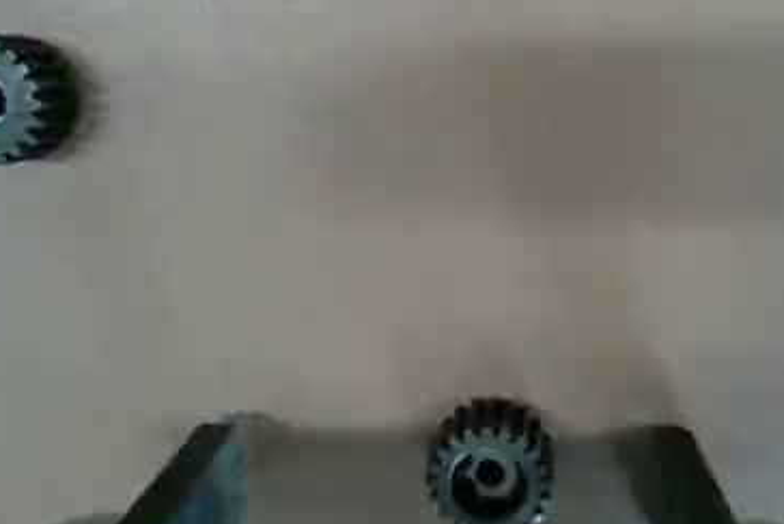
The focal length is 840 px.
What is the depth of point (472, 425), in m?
0.142
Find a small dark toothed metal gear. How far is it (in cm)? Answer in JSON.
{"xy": [3, 102], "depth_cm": 14.1}
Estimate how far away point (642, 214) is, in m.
0.142
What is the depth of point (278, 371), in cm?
15.0
